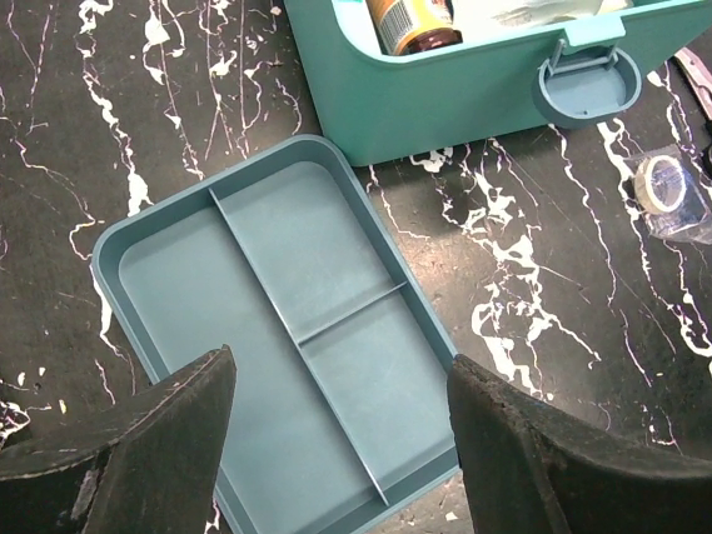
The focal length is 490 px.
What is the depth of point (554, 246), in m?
0.327
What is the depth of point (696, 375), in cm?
32.6
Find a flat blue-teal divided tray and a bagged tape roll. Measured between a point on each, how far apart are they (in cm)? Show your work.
Flat blue-teal divided tray: at (272, 363), depth ≈ 29.6 cm
Bagged tape roll: at (668, 188), depth ≈ 31.7 cm
Difference in the image plane ≈ 27.9 cm
Depth difference = 31.7 − 29.6 = 2.1 cm
Total distance = √(difference in the image plane² + depth difference²) = √(27.9² + 2.1²) = 28.0 cm
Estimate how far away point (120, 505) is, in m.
0.076
